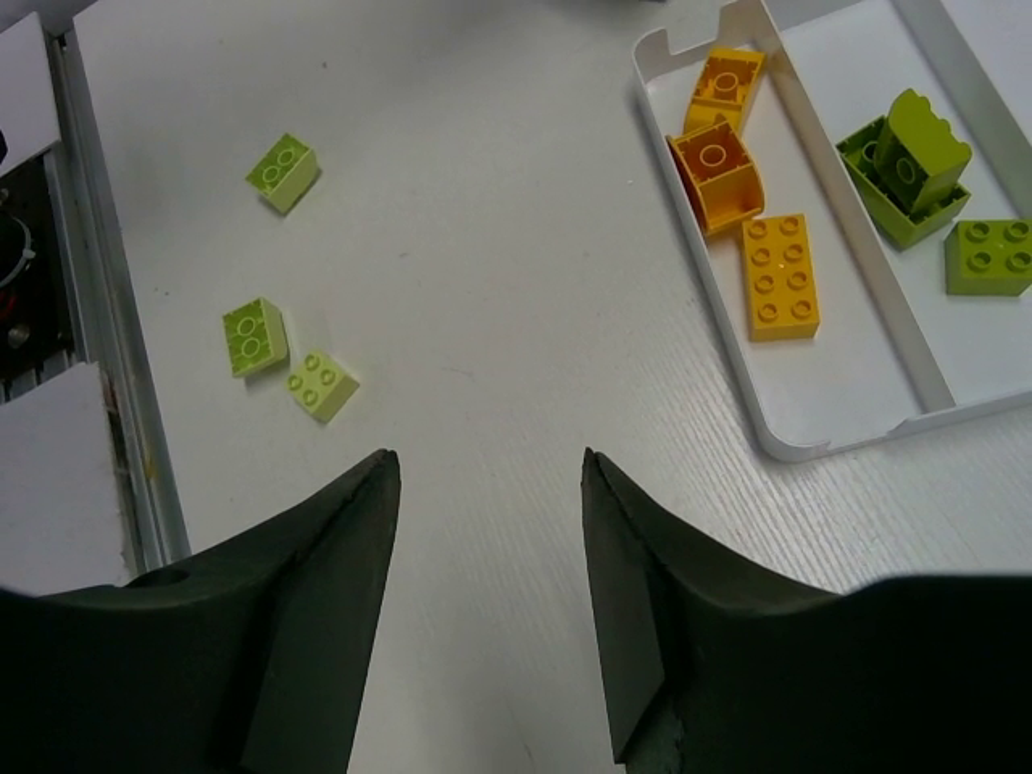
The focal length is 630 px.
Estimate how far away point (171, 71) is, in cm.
54.7
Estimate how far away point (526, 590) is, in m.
0.332
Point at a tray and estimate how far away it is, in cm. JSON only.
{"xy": [905, 358], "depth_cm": 31.3}
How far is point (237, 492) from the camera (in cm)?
39.8
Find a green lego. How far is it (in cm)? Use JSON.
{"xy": [287, 170], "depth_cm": 44.5}
